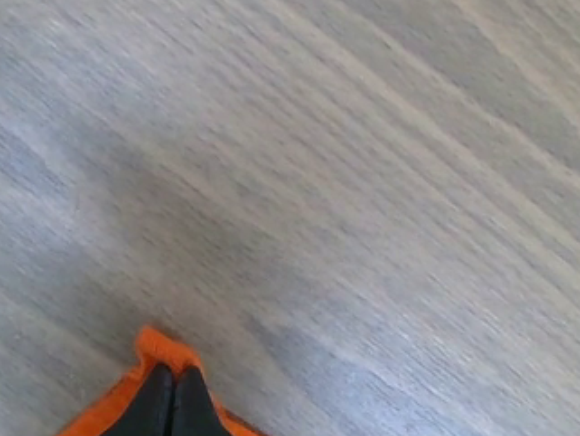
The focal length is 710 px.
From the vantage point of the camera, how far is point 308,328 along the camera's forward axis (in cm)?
15.4

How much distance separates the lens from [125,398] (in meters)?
0.145

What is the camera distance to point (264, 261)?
15.2 cm

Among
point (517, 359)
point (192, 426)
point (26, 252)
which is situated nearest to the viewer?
point (192, 426)

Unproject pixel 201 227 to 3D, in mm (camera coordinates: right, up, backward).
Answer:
(-19, -2, -149)

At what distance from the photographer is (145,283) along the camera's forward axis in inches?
5.80

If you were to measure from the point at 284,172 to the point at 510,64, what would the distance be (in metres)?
0.053

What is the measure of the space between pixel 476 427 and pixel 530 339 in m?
0.023

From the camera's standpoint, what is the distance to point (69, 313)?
145 millimetres

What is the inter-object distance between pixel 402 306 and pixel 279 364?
3.0 cm

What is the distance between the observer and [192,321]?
0.491 feet

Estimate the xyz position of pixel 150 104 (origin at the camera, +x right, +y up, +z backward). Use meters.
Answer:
(-0.029, 0.023, -0.146)

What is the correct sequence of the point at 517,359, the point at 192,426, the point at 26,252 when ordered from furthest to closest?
1. the point at 517,359
2. the point at 26,252
3. the point at 192,426

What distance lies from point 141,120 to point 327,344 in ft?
0.204

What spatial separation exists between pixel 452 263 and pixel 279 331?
0.134 ft

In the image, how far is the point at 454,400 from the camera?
0.161 m

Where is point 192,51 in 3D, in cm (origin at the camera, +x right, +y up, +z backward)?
(-2.0, 3.4, -14.7)

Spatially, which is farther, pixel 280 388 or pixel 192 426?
pixel 280 388

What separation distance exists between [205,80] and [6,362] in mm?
73

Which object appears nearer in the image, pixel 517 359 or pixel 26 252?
pixel 26 252

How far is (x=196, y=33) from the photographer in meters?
0.147

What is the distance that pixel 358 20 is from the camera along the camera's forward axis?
15.3cm
